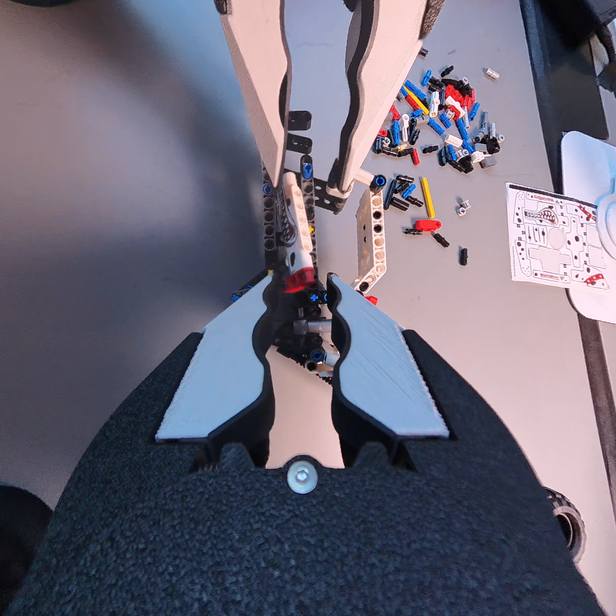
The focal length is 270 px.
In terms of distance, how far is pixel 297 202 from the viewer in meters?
0.145

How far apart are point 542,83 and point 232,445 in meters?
0.500

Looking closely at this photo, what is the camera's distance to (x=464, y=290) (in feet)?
0.836

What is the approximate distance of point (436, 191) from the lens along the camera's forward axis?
0.262 m

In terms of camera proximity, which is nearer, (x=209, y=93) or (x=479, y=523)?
(x=479, y=523)

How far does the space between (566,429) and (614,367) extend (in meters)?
0.099

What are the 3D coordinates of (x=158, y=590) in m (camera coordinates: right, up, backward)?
(-0.022, -0.041, -0.039)

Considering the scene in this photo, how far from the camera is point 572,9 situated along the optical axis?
0.333 meters

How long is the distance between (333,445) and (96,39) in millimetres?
352

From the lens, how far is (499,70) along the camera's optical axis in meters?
0.306

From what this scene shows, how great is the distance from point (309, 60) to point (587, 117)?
0.361m

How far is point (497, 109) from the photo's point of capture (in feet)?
0.974

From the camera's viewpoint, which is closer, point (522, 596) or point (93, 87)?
point (522, 596)

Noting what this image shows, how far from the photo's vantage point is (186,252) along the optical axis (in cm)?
19.5

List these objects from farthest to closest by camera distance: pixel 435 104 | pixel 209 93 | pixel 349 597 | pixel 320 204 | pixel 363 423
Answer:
pixel 435 104 → pixel 209 93 → pixel 320 204 → pixel 363 423 → pixel 349 597

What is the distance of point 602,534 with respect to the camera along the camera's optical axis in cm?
25.9

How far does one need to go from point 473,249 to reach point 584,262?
14.2 centimetres

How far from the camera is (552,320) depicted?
0.913 ft

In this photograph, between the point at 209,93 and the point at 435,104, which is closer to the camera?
the point at 209,93

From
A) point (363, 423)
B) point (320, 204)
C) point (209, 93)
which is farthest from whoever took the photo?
point (209, 93)

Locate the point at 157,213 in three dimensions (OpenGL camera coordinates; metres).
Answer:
(-0.109, 0.069, -0.193)

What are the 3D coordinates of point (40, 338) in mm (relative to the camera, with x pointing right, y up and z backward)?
(-166, -19, -166)

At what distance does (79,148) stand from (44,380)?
0.516ft
